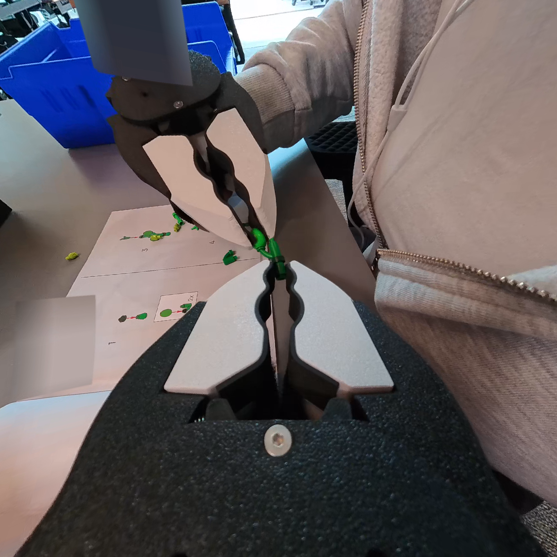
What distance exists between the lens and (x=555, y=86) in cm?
8.2

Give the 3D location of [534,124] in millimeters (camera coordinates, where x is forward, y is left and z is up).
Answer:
(87, -96, 57)

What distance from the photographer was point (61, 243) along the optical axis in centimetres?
24.5

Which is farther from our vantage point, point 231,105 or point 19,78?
point 19,78

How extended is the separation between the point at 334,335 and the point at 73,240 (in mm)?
295

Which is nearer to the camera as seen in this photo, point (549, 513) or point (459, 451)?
point (459, 451)

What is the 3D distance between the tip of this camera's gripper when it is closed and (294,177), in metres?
0.180

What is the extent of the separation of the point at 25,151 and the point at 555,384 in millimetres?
635

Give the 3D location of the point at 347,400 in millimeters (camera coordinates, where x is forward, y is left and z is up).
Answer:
(63, -19, -33)

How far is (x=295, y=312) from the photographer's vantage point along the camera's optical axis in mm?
100

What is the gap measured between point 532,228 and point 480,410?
0.294 feet

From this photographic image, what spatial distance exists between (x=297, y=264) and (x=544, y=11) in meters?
0.131

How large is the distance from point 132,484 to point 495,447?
0.523 feet

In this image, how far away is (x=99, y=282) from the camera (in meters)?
0.211

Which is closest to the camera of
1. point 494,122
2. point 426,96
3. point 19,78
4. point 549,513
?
point 494,122

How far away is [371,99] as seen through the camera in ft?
0.579

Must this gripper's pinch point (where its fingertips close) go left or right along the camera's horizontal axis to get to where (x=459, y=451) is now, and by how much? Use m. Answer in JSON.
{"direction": "right", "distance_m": 0.039}

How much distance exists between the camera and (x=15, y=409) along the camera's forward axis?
149mm

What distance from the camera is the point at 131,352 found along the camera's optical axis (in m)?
0.170

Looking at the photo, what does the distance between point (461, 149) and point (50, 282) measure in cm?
32.2

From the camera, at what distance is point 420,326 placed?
0.135 metres

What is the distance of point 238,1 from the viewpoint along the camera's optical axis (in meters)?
3.941

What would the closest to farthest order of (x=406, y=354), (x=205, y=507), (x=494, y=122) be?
(x=205, y=507)
(x=406, y=354)
(x=494, y=122)

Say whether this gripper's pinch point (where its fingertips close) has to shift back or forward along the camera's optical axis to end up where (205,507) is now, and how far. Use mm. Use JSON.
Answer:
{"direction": "back", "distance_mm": 103}

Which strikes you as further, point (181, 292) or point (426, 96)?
point (181, 292)

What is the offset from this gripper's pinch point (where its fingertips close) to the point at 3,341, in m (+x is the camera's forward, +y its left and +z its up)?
(0.040, 0.216, -0.058)

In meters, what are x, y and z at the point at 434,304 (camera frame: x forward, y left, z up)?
(0.103, -0.069, -0.012)
